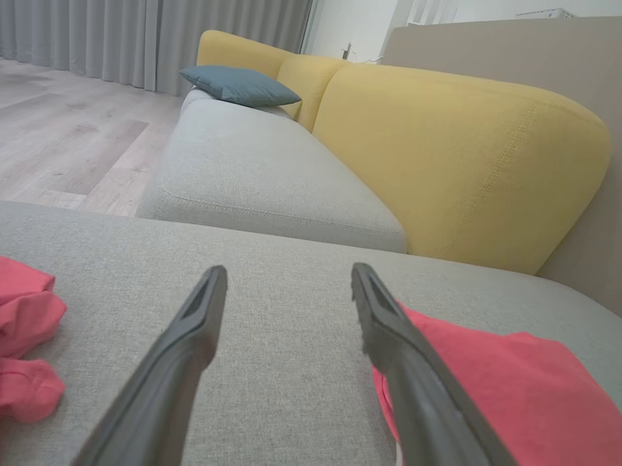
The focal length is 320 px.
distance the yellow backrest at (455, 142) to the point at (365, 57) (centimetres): 146.6
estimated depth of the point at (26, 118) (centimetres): 152.8
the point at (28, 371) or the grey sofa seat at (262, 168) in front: point at (28, 371)
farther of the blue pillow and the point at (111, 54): point at (111, 54)
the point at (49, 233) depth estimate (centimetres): 29.6
